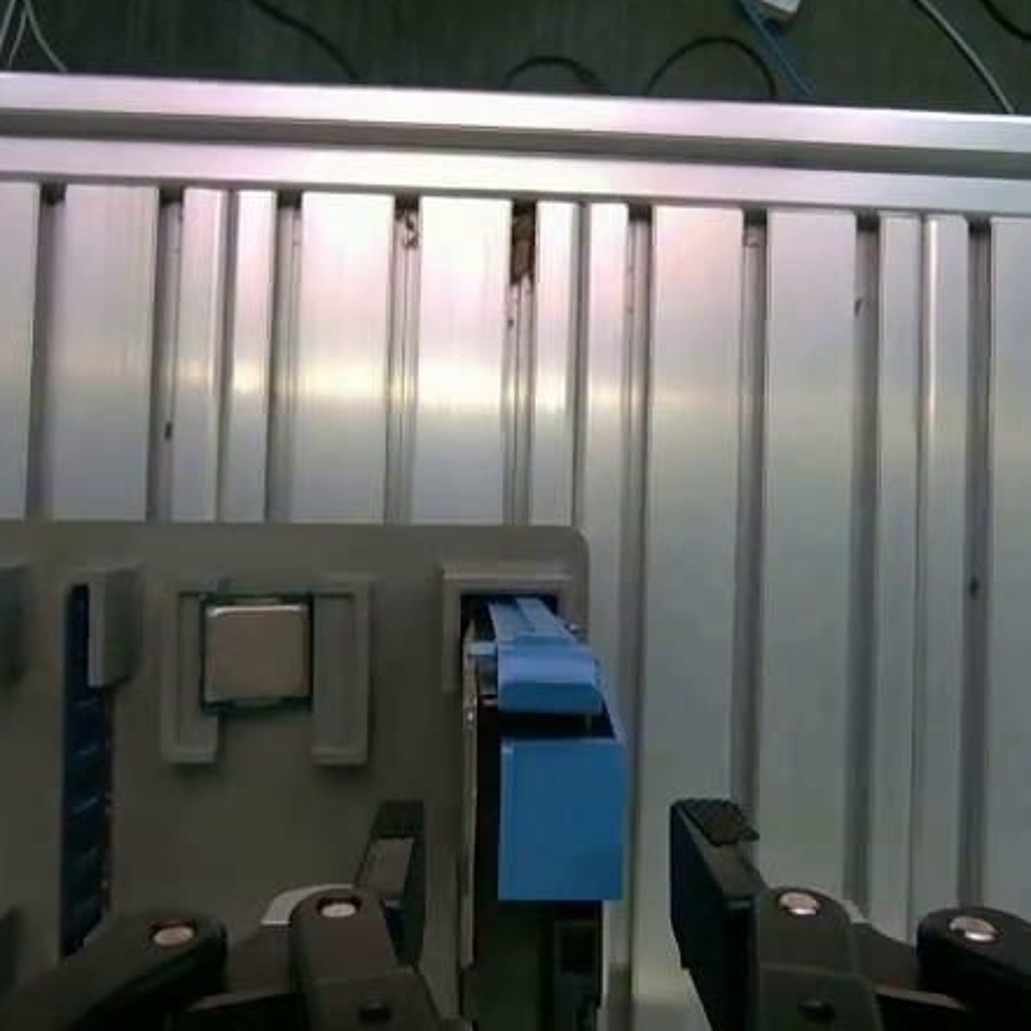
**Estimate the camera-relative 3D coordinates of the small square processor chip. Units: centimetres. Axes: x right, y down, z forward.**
(-7.4, 5.3, 29.2)

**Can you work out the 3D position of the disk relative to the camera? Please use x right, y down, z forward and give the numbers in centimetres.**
(1.1, 4.9, 15.2)

